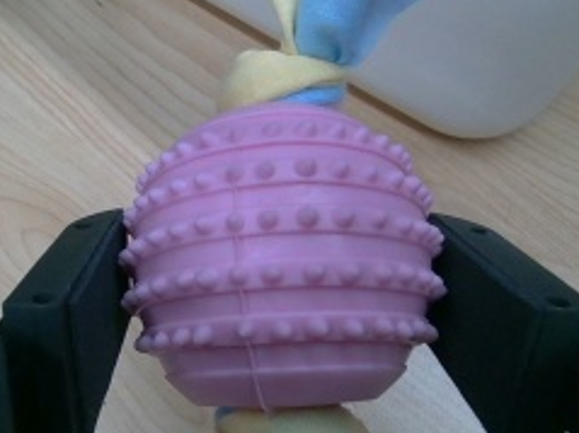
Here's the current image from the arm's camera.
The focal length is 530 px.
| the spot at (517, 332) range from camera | 75 mm |
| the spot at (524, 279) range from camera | 79 mm |
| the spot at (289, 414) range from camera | 77 mm |
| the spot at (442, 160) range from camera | 228 mm |
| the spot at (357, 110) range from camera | 240 mm |
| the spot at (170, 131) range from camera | 229 mm |
